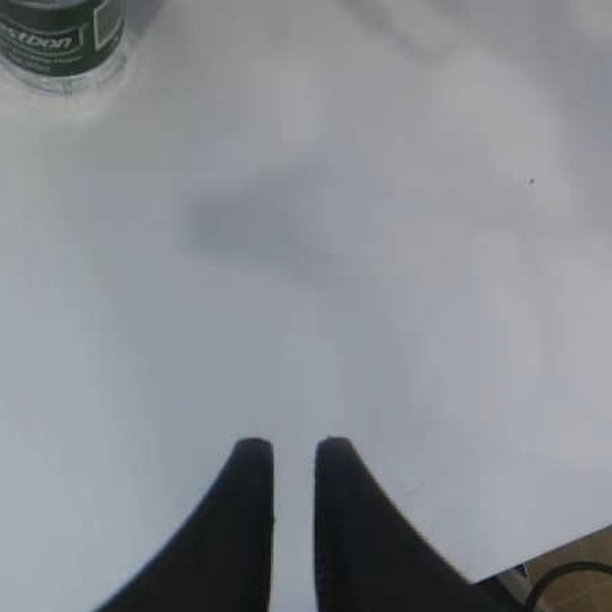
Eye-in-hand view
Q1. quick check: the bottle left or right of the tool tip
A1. left

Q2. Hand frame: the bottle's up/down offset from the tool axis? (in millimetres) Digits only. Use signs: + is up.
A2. +72

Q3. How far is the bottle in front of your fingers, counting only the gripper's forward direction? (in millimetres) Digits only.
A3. 188

